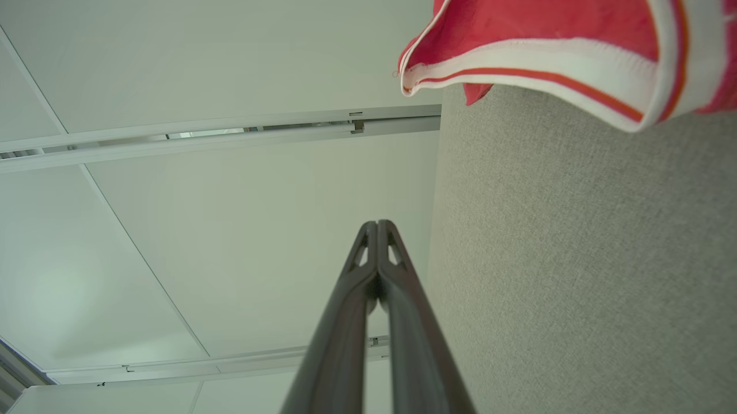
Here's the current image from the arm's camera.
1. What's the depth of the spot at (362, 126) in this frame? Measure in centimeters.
That's 78.9cm.
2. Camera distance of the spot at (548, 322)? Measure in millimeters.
Roughly 209mm from the viewpoint.
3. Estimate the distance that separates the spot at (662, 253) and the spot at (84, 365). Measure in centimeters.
roughly 195.2cm
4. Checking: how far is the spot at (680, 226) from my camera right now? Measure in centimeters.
12.1cm, roughly.
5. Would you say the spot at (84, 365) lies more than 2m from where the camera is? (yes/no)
no
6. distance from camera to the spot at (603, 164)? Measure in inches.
About 6.2in.
